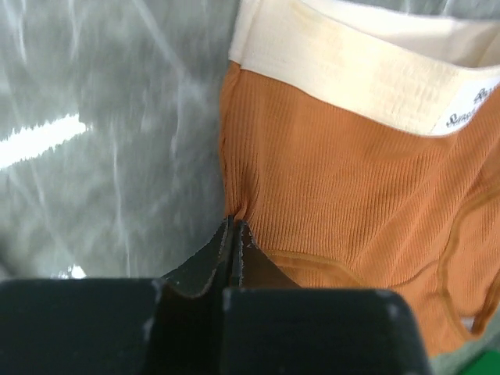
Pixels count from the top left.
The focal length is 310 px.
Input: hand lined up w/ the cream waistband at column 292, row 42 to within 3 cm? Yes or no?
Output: no
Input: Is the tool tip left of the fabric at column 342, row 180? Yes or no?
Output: yes
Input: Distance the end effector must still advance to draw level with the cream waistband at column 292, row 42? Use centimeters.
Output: Depth-wise, along the approach, the cream waistband at column 292, row 42 lies in front of the fingers by 6.3 cm.
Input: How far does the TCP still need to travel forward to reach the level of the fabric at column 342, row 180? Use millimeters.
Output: Counting only the direction the gripper points, the fabric at column 342, row 180 is ahead of the jaw tips by 31 mm.
